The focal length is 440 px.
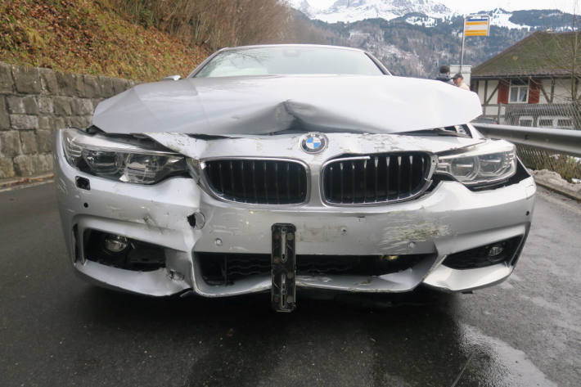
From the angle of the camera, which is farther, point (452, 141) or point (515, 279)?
point (515, 279)

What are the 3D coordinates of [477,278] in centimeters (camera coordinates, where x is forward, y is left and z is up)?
(196, -83, -38)

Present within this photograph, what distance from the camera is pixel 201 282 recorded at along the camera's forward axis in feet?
6.01

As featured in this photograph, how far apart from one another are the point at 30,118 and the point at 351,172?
6.70 m

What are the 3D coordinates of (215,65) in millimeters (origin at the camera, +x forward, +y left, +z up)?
(3785, 641, 1099)

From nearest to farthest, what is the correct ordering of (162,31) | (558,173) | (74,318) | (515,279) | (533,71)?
(74,318), (515,279), (558,173), (162,31), (533,71)

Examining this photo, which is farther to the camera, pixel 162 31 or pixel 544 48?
pixel 162 31

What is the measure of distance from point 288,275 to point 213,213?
0.39 m

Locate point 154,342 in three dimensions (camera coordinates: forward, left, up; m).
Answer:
(1.90, 0.58, -0.64)

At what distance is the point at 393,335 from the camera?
1.97m

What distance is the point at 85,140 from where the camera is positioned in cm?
202

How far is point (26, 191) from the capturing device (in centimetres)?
573

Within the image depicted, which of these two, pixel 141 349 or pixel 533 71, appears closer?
pixel 141 349

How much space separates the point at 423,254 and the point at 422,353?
0.41 m

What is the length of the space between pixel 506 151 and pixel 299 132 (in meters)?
0.98

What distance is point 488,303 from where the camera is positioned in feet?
7.67

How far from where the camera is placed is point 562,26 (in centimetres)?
1249

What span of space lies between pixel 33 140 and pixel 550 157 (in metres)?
8.16

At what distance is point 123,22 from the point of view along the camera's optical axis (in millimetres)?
13680

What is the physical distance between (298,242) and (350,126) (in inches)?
23.1

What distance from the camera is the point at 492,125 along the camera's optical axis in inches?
306

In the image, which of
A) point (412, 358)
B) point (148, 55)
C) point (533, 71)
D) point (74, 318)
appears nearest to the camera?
point (412, 358)

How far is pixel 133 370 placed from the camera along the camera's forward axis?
171 centimetres
